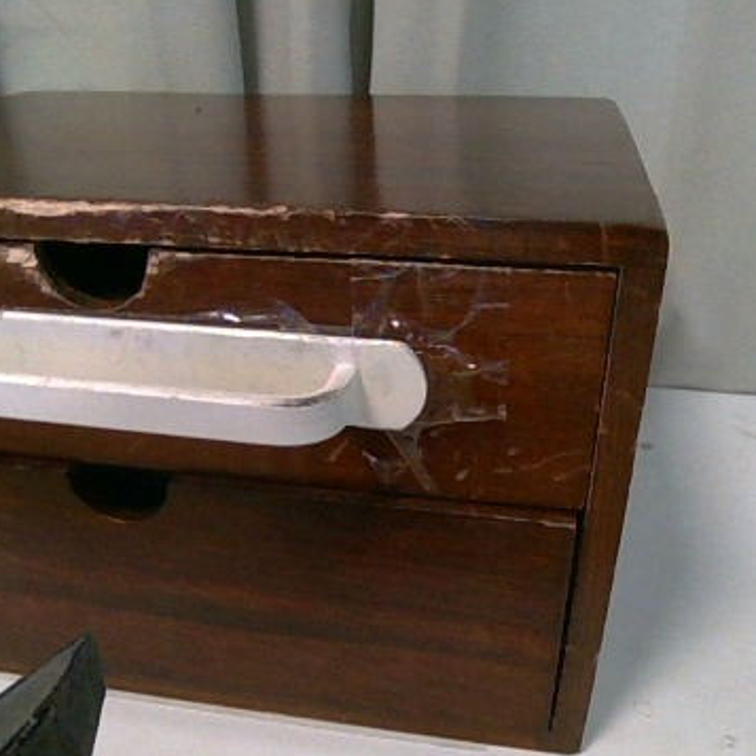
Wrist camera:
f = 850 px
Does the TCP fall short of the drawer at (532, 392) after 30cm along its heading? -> no
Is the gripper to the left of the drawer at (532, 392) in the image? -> yes
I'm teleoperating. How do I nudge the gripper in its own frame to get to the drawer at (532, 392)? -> right: 4.3cm; down: 3.9cm; forward: 15.6cm
